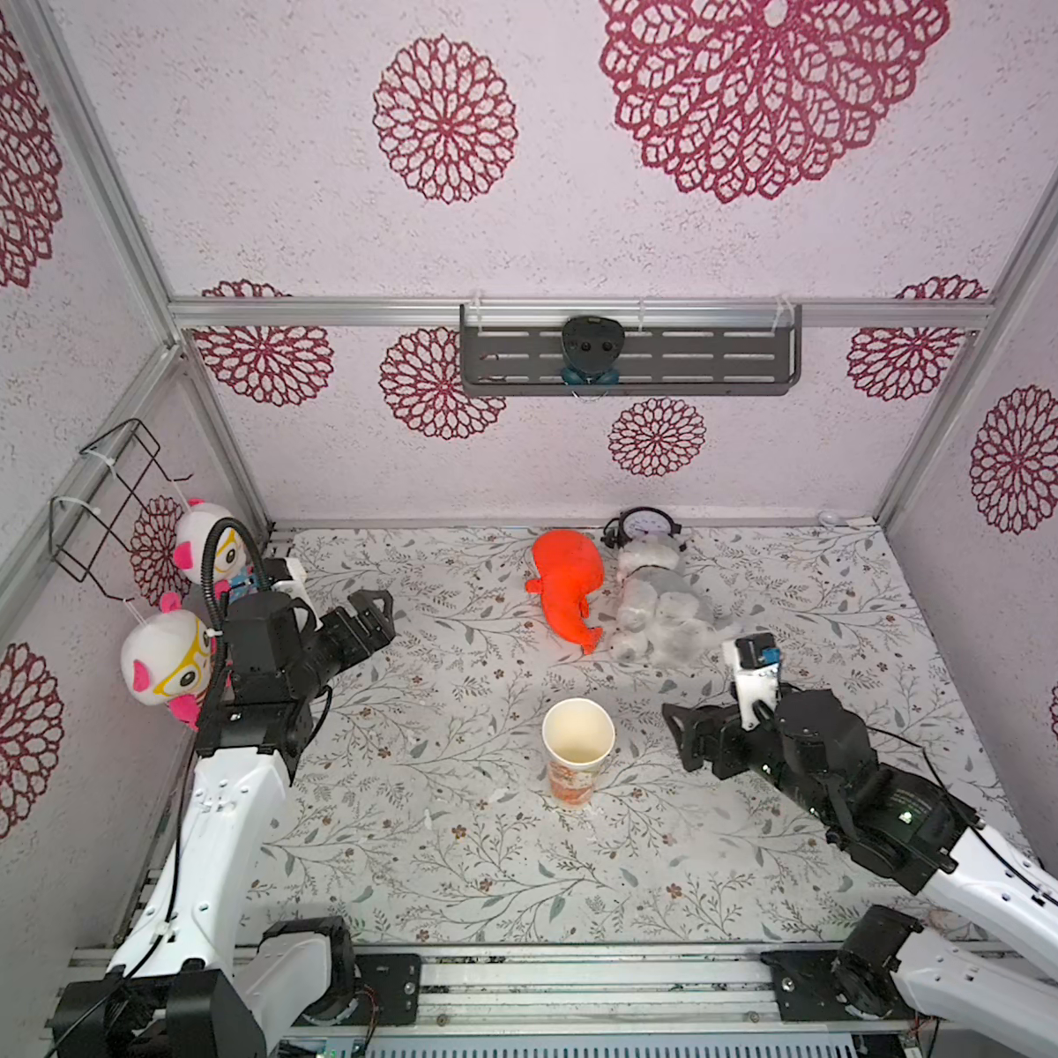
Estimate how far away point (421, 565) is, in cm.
117.8
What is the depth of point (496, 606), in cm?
112.1
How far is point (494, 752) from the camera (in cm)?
94.9
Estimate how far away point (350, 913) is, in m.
0.813
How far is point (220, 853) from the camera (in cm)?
46.9
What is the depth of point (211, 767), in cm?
53.4
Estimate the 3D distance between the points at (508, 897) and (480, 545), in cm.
61.3
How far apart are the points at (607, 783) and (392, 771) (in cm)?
30.3
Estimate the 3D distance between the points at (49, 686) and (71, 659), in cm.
4.5
